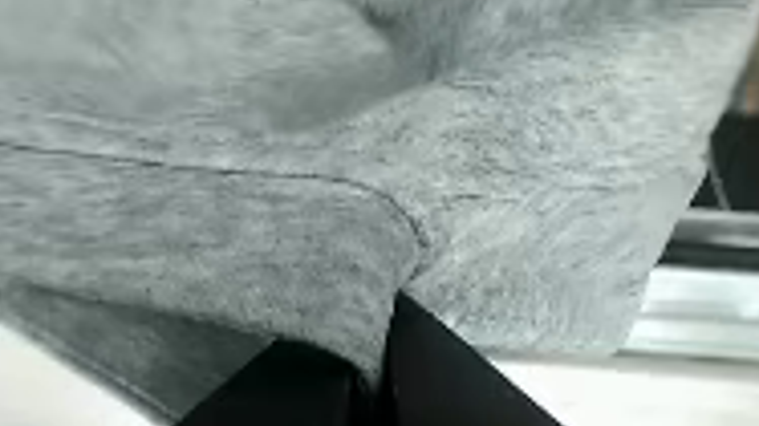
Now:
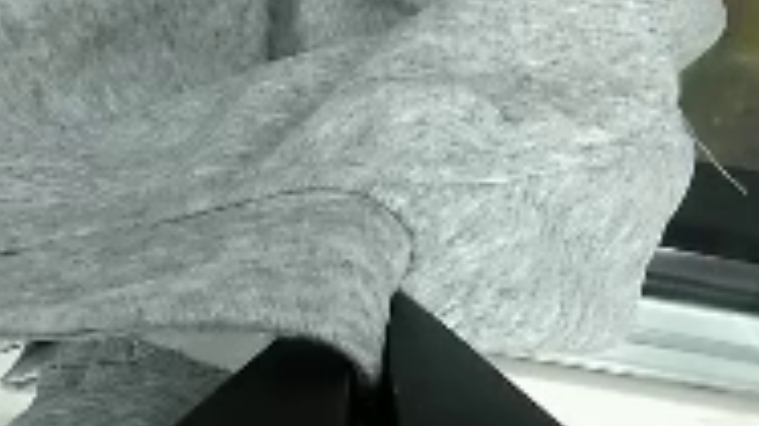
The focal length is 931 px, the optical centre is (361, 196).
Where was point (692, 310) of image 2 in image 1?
[724, 276]
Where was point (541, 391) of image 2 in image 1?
[571, 381]
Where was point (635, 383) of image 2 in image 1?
[673, 363]
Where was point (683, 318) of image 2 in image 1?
[716, 286]
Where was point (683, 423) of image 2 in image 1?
[735, 404]
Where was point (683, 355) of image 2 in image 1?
[723, 327]
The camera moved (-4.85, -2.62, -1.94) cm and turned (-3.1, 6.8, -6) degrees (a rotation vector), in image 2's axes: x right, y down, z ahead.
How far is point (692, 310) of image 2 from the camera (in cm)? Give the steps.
Same point in image 1: (724, 276)
Lens distortion: small
Corrected for the turn = (724, 276) rotated by (3.1, -6.8, 6) degrees = (594, 254)
Disparity in x = 594 - 692 = -98 px
Pixels from centre = 594 - 361 = 233 px
Depth = (focal length · move right - pixels from centre · move ahead) / disparity = (931 · (-4.85) - 233 · (-1.94)) / (-98) = (-4515.35 - (-452.02)) / (-98) = -4063.33 / (-98) = 41.5 cm
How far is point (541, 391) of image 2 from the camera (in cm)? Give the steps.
Same point in image 1: (571, 381)
Lens distortion: small
Corrected for the turn = (571, 381) rotated by (3.1, -6.8, 6) degrees = (439, 341)
Disparity in x = 439 - 541 = -102 px
Pixels from centre = 439 - 361 = 78 px
Depth = (focal length · move right - pixels from centre · move ahead) / disparity = (931 · (-4.85) - 78 · (-1.94)) / (-102) = (-4515.35 - (-151.32)) / (-102) = -4364.03 / (-102) = 42.8 cm
